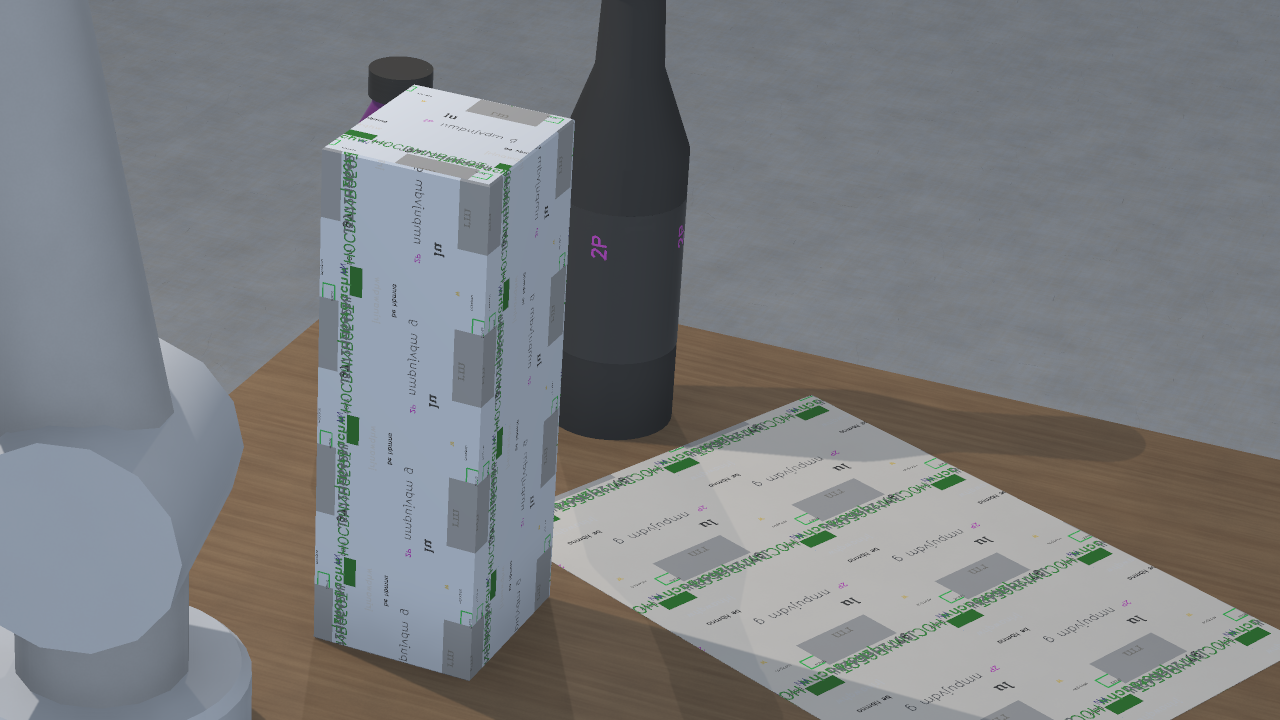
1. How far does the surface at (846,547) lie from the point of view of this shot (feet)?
4.9
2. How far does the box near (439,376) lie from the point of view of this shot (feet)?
4.3
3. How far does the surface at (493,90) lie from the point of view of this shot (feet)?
11.8
